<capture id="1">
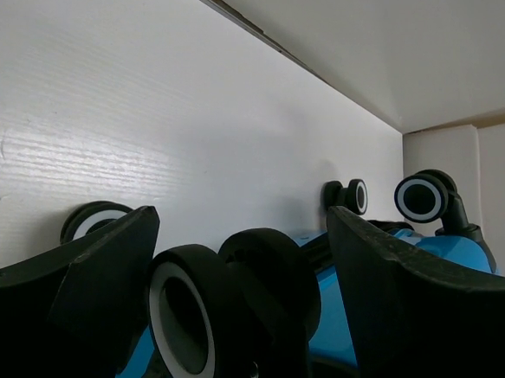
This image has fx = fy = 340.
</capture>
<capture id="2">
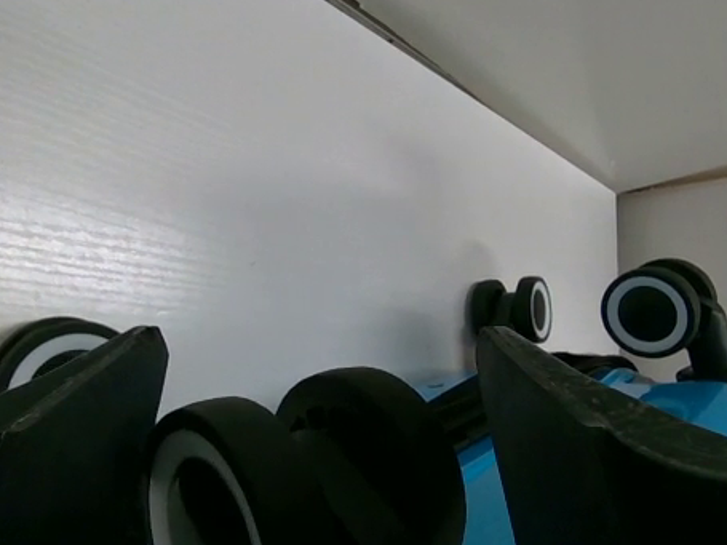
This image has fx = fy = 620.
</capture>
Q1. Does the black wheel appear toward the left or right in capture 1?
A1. left

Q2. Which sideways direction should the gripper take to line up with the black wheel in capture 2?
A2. left

